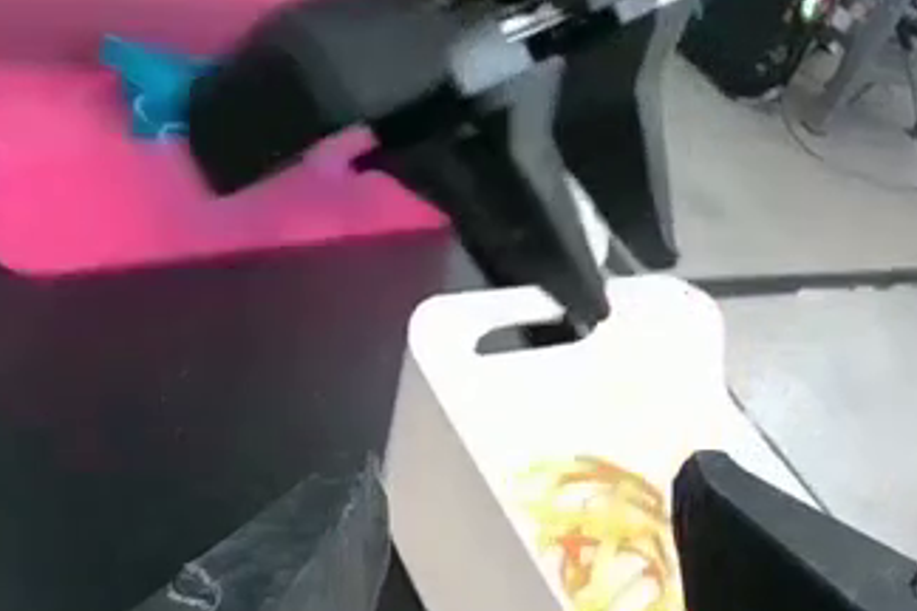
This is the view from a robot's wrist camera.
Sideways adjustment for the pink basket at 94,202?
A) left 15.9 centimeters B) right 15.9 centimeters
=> A
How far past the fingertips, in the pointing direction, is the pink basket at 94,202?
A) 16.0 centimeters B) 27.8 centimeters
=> B
